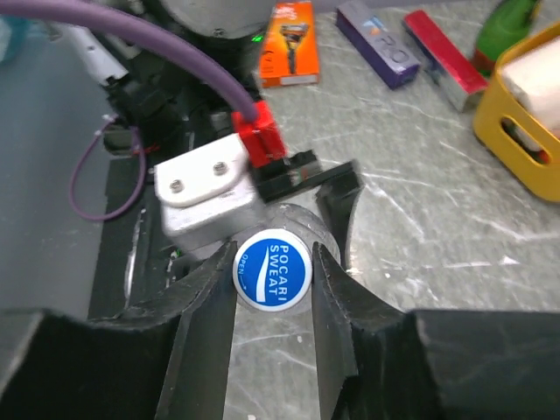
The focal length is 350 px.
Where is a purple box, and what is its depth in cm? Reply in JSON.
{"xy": [381, 47], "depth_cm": 56.5}
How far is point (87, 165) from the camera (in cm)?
55.9
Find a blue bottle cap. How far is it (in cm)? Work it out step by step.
Position in the image: (273, 267)
Endpoints: (272, 229), (272, 311)
Apparent span = 311 − 229 = 82 px
Real span ≈ 3.0 cm
Distance from the camera = focal length × real span ÷ apparent span = 350 × 3.0 ÷ 82 = 12.8 cm
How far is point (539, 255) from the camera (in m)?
0.45
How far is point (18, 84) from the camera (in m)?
0.64
